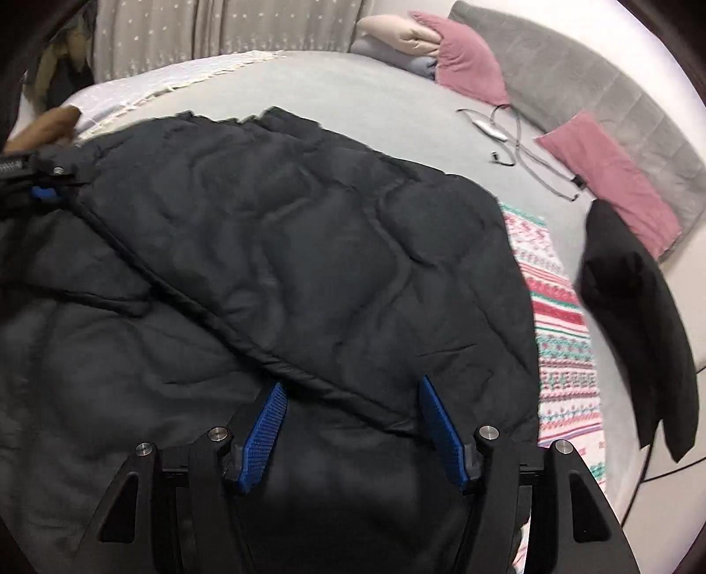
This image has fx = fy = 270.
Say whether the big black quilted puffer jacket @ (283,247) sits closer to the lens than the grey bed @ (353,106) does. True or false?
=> True
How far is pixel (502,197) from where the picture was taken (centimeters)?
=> 28.8
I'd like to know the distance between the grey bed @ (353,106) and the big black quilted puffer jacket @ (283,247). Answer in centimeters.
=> 37.8
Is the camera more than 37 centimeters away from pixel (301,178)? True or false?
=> False
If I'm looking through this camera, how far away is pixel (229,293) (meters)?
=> 0.109
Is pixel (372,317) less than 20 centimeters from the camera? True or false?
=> True
